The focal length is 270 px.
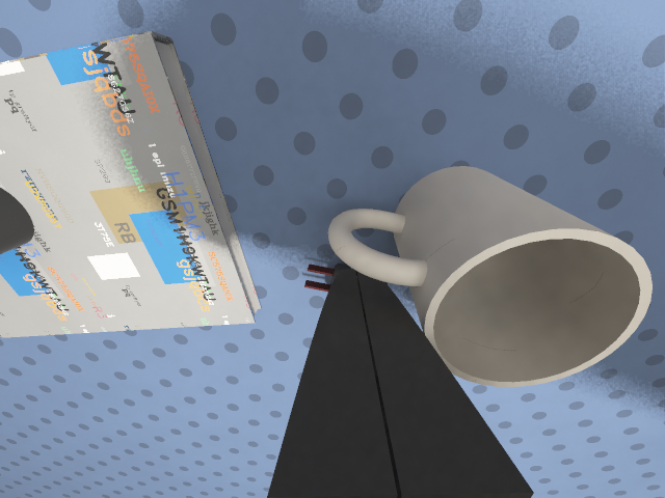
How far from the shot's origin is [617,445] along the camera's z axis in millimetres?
252

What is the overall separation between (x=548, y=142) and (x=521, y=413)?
23.2 centimetres

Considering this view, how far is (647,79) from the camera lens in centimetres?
12.1

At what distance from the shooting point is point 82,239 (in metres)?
0.16

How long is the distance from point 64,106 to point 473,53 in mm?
191

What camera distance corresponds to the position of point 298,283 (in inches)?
7.40

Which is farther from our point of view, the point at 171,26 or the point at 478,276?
the point at 478,276

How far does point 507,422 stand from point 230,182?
30.9 cm

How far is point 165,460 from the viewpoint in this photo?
326 mm

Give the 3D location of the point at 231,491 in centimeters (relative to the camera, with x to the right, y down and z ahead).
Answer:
(-13.3, 31.8, 35.5)

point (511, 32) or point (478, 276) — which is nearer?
point (511, 32)

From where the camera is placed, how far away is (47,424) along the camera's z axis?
0.30 m

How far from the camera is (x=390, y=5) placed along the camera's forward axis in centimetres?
11.5

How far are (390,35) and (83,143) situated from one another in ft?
0.52

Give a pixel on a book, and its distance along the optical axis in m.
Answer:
(114, 196), 0.149 m

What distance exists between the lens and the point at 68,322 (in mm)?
199

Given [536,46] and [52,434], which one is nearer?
[536,46]

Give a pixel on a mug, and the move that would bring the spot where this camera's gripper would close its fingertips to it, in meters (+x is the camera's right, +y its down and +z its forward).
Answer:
(511, 293), offset (0.077, 0.010, -0.008)

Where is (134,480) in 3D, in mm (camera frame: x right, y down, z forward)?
(-263, 309, 360)
